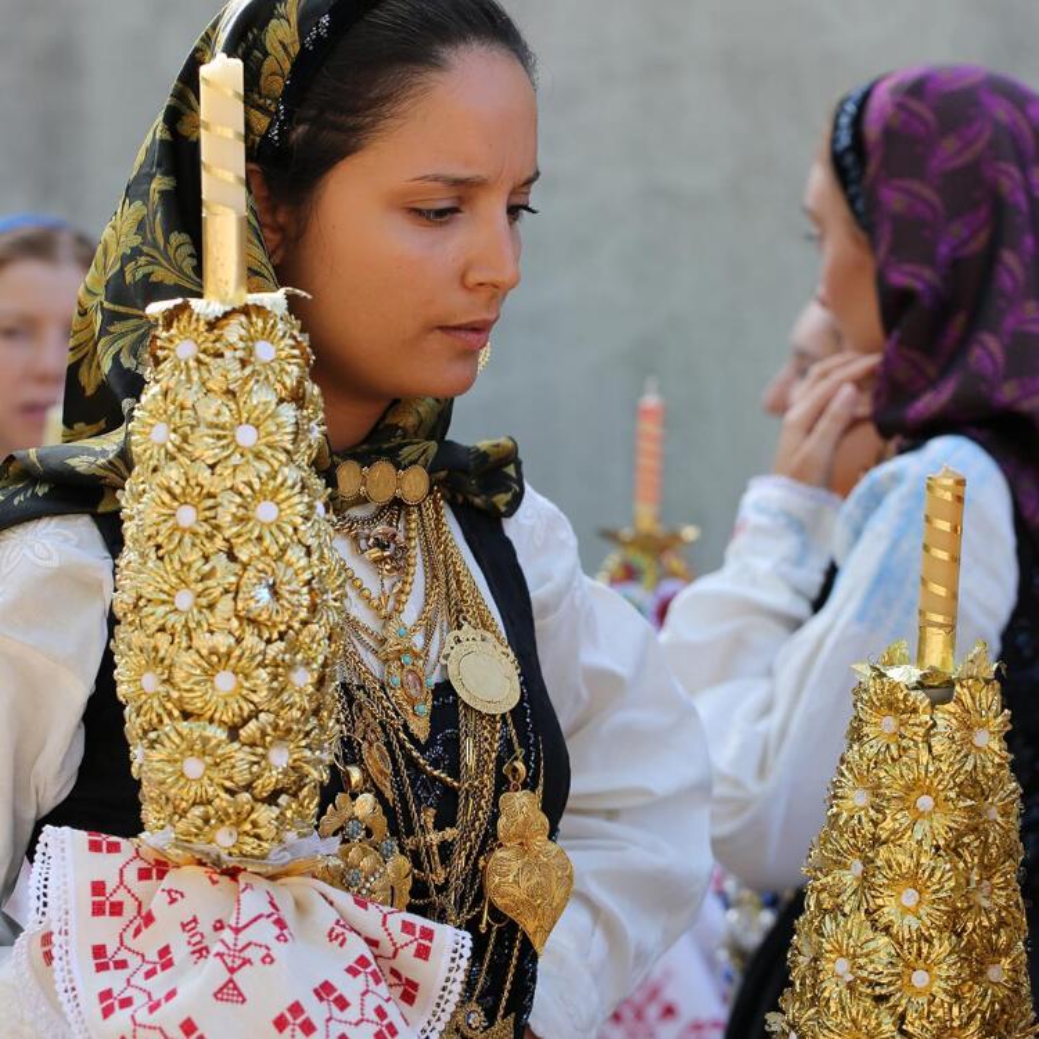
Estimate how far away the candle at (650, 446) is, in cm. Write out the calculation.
Endpoints: (651, 378), (646, 533)
True size ≈ 27.3 cm
Size in the image = √((651 − 646)² + (533 − 378)²) = 155 px
Focal length ≈ 3230 px
Depth = focal length × true size ÷ size in the image = 3230 × 27.3 ÷ 155 = 568.9 cm
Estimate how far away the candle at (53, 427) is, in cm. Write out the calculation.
Endpoints: (56, 404), (51, 445)
True size ≈ 5.6 cm
Size in the image = √((56 − 51)² + (445 − 404)²) = 41 px
Depth = focal length × true size ÷ size in the image = 3230 × 5.6 ÷ 41 = 441.2 cm
